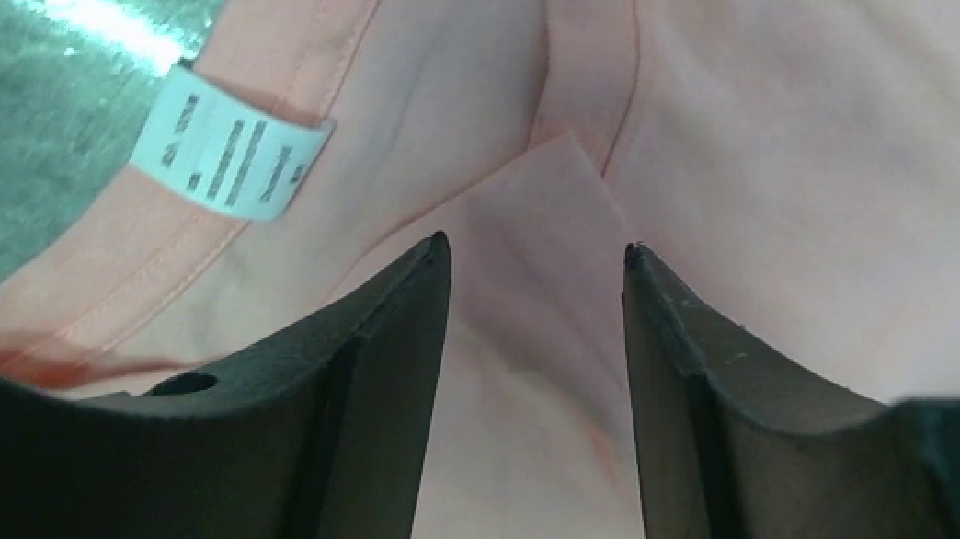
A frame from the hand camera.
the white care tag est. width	3.3 centimeters
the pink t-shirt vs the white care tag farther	the pink t-shirt
